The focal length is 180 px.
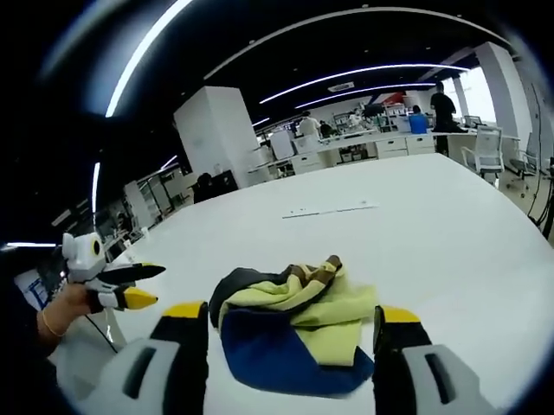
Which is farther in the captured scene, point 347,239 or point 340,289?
point 347,239

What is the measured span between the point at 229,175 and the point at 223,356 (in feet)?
9.185

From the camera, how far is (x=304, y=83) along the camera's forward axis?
153.76 inches

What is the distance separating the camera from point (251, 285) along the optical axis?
9.81 inches

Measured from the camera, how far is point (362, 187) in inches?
24.47

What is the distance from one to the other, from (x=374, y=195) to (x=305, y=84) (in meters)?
4.992

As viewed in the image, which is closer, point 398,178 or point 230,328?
point 230,328

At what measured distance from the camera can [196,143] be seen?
2.733m

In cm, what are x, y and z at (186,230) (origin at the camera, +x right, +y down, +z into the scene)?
(-54.7, 5.4, 89.0)

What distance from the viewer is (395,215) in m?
0.386

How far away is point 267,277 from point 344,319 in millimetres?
132

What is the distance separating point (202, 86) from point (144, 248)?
295.3 centimetres

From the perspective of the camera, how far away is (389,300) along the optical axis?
0.209 meters

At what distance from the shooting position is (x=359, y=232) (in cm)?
38.5

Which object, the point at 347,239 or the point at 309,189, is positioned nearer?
the point at 347,239

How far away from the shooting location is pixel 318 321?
0.206 m

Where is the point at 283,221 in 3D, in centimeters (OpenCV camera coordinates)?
(-1.0, 0.4, 57.2)

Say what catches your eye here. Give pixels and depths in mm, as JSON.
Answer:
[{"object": "garment", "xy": [290, 324], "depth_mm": 213}]
